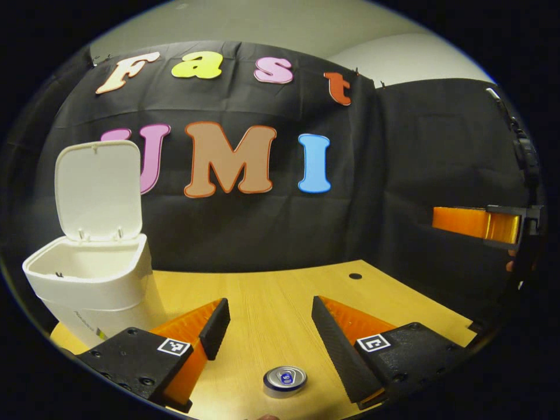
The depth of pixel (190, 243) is 65.9 centimetres.
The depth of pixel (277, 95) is 65.6 centimetres.
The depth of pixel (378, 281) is 56.2 centimetres.
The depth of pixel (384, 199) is 83.8 centimetres.
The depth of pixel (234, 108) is 61.6 centimetres.
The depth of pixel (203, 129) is 58.2 centimetres.
